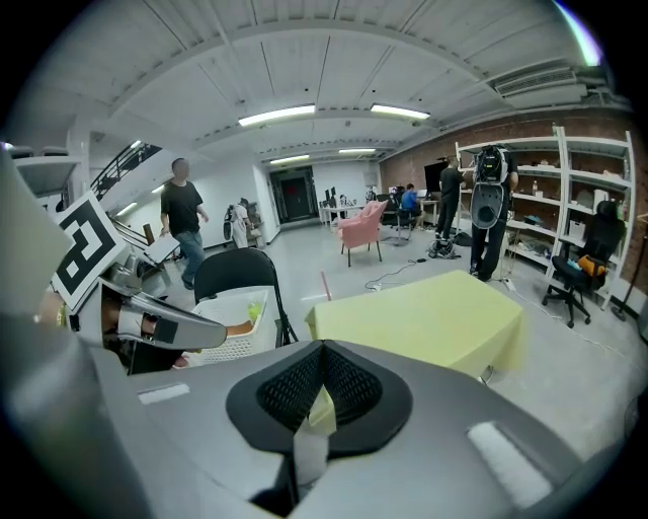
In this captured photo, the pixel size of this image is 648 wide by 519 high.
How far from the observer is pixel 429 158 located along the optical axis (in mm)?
3307

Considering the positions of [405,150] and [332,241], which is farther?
[405,150]

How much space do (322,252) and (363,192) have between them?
4039 mm

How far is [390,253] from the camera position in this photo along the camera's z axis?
2376 millimetres

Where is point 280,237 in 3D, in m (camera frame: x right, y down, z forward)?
(-1.468, -0.923, 5.036)

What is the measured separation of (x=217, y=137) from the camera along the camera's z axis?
2143 mm

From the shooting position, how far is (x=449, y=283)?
73.9 cm

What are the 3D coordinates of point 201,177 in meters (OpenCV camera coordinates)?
(-3.473, -2.475, 3.319)

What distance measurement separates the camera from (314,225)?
5.546 m

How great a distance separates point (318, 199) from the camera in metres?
5.404

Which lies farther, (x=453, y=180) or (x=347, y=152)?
(x=347, y=152)

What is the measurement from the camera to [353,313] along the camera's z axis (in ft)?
2.224

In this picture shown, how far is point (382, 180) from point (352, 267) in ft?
16.527

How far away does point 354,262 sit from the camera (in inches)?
90.18

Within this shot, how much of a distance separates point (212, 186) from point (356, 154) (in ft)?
16.148

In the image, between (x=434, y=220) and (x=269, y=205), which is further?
(x=269, y=205)

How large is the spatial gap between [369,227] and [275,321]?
173.3 centimetres
